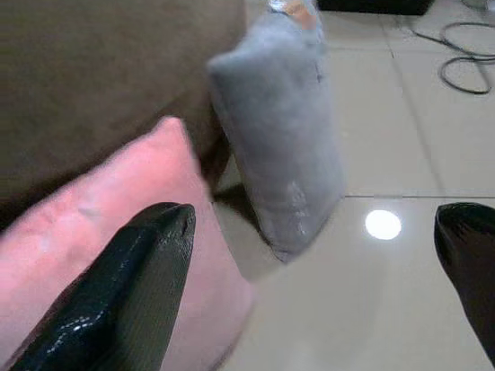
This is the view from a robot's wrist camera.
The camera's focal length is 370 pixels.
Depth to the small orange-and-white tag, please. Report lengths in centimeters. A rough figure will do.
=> 52
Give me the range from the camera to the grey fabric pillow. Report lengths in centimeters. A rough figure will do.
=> 50
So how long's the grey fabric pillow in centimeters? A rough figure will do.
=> 40
